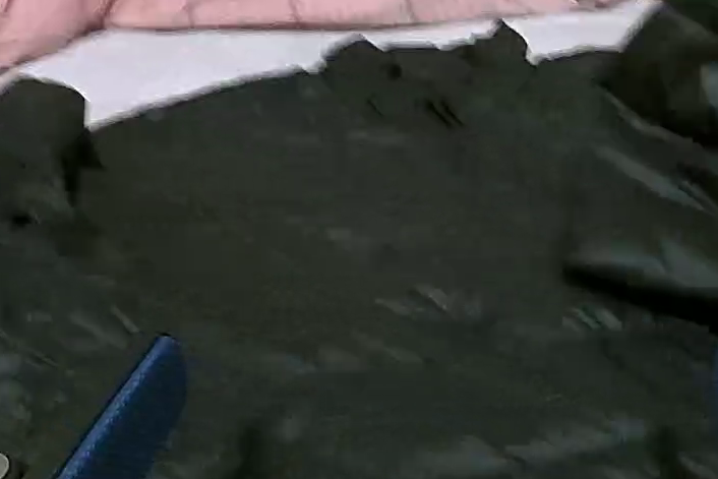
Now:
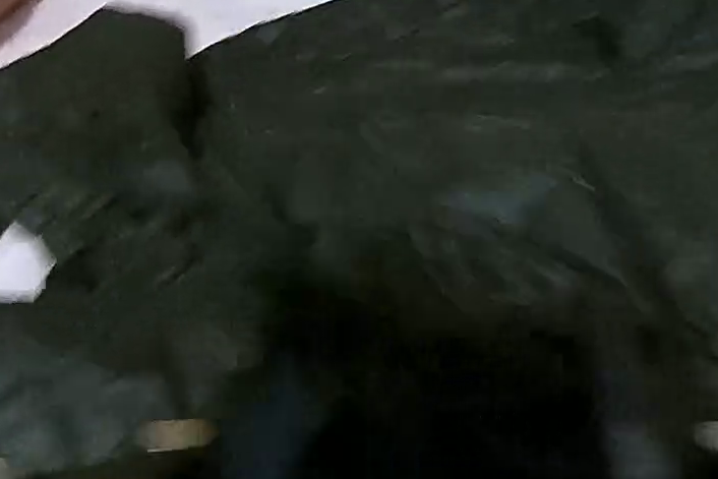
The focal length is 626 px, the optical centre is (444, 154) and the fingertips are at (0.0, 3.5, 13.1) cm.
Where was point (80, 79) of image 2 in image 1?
out of view
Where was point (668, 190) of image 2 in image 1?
[481, 219]
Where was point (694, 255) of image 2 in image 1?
[494, 267]
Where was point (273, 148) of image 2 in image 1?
[144, 195]
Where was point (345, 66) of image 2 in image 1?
[213, 135]
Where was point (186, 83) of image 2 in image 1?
[76, 136]
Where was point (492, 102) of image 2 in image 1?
[335, 159]
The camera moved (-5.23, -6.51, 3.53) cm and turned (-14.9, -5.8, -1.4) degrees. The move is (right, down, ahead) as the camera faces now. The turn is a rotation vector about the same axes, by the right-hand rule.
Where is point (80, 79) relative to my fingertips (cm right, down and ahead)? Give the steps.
In image 1: out of view, so can't triangulate
Depth: about 29.8 cm
Right of the camera: about -19.9 cm
Down from the camera: about -4.1 cm
Offset = (right, down, depth) - fingertips = (-19.9, -4.1, 29.8) - (0.0, 3.5, 13.1) = (-19.9, -7.6, 16.7) cm
Between the fingers? no
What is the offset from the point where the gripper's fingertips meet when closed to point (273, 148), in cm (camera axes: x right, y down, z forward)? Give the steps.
In image 1: (144, 195)
Lens distortion: significant, but it mostly cancels in the depth
With the camera's turn undone = (144, 195) rotated by (14.9, 5.8, 1.4) degrees = (215, 26)
Disparity in y = 26 - 148 = -122 px
Pixels from centre = 26 - 154 = -128 px
Depth = (focal length * move down - pixels from centre * move ahead) / disparity = (626 * (-6.51) - (-128) * 3.53) / (-122) = (-4075.26 - (-451.84)) / (-122) = -3623.42 / (-122) = 29.7 cm
Right of the camera: about -8.4 cm
Down from the camera: about -0.3 cm
Offset = (right, down, depth) - fingertips = (-8.4, -0.3, 29.7) - (0.0, 3.5, 13.1) = (-8.4, -3.8, 16.6) cm
Between the fingers? no
